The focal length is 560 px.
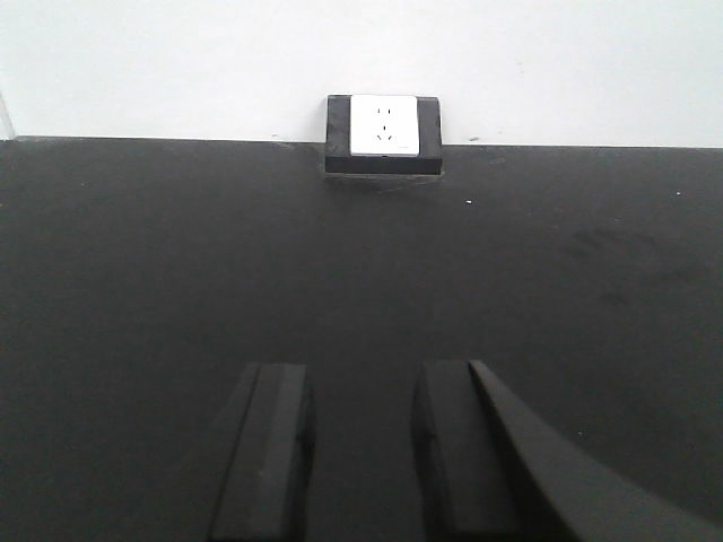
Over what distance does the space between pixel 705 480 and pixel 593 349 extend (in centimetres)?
12.2

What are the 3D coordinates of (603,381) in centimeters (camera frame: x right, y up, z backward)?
(18.8, -10.0, -43.6)

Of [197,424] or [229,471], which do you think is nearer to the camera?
[229,471]

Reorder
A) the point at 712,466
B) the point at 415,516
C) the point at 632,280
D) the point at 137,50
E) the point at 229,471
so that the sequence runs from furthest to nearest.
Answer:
1. the point at 137,50
2. the point at 632,280
3. the point at 712,466
4. the point at 415,516
5. the point at 229,471

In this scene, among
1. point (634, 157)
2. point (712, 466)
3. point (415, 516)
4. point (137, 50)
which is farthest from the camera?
point (634, 157)

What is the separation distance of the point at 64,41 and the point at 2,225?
25.2 centimetres

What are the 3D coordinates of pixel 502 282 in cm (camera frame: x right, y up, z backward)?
(13.4, -2.9, -53.2)

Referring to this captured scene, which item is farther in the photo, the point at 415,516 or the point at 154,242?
the point at 154,242

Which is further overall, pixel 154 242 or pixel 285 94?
pixel 285 94

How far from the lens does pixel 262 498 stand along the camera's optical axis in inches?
3.00

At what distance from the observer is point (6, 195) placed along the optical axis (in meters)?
0.63

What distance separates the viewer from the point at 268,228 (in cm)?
59.5

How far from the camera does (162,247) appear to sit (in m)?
0.56

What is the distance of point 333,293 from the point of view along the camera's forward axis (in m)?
0.51

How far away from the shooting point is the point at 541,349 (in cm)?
46.3

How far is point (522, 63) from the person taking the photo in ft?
2.33

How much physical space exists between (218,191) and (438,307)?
30.7 centimetres

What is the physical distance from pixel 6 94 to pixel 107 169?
0.606 ft

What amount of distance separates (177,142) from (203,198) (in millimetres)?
155

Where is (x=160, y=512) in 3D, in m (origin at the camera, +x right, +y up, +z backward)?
(-0.026, -0.034, -0.073)

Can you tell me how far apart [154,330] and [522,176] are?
1.540 ft

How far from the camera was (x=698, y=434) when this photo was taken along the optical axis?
39.9cm

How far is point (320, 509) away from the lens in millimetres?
347
